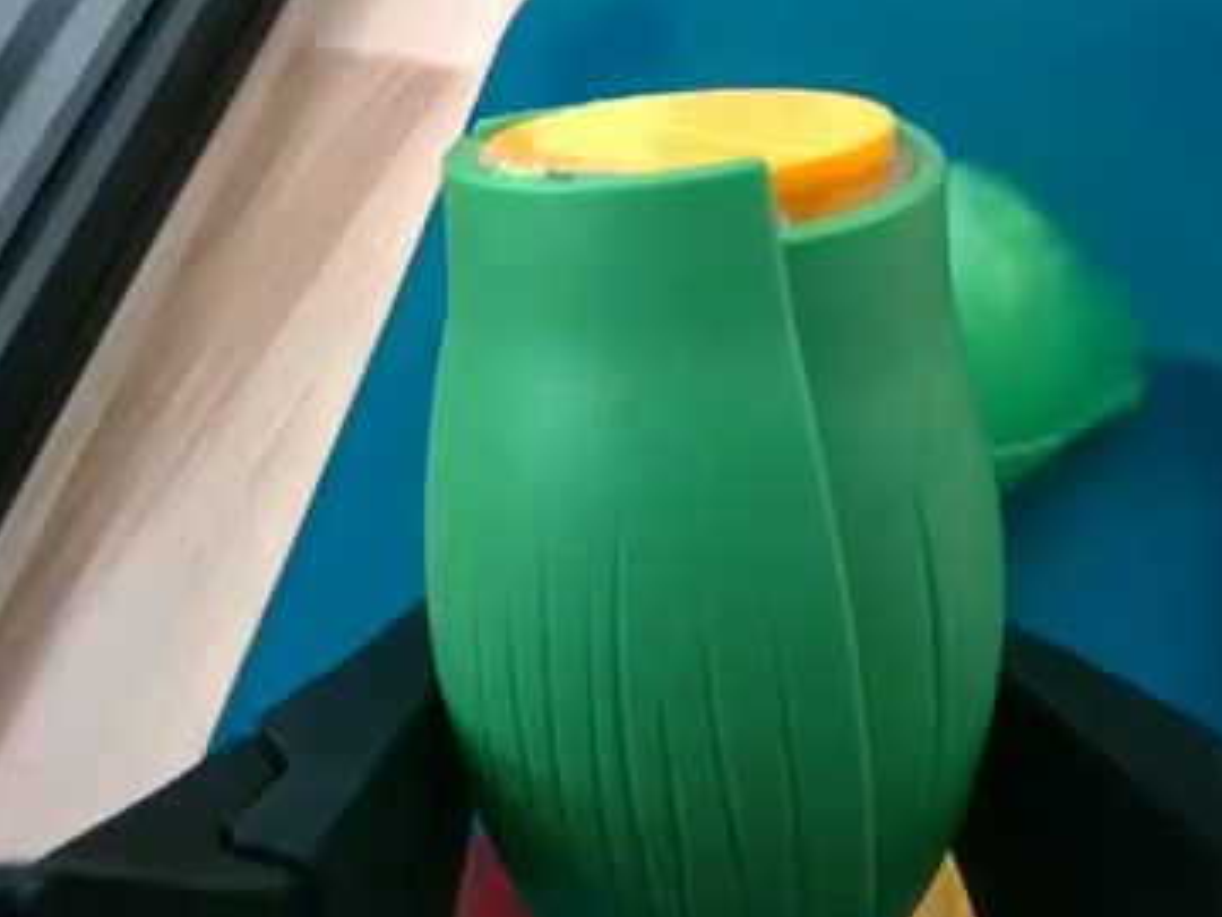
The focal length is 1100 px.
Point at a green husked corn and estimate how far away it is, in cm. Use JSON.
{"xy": [711, 541], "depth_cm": 6.7}
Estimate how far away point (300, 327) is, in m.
0.22
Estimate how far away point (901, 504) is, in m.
0.07
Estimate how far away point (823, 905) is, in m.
0.07
